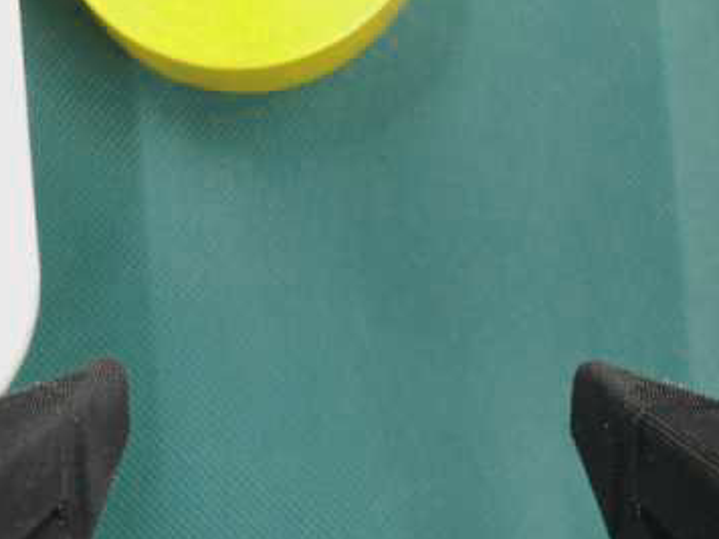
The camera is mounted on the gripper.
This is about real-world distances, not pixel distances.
**Question:** Find the distance between the point at (604, 352) and the point at (75, 148).
**Answer:** 11.1cm

**Question:** What's the as-the-crow-flies distance from the point at (237, 531) to the point at (318, 146)?
**Answer:** 7.7cm

**Question:** In this image, is the point at (390, 112) over 17cm away from the camera?
**Answer:** Yep

**Question:** Which is closer: the point at (35, 457), the point at (275, 422)?
**Answer:** The point at (35, 457)

**Question:** For this image, determine the depth of the point at (604, 352).
**Answer:** 25.1cm

**Question:** Estimate the real-world distance between the point at (390, 112) and the point at (275, 422).
**Answer:** 6.5cm

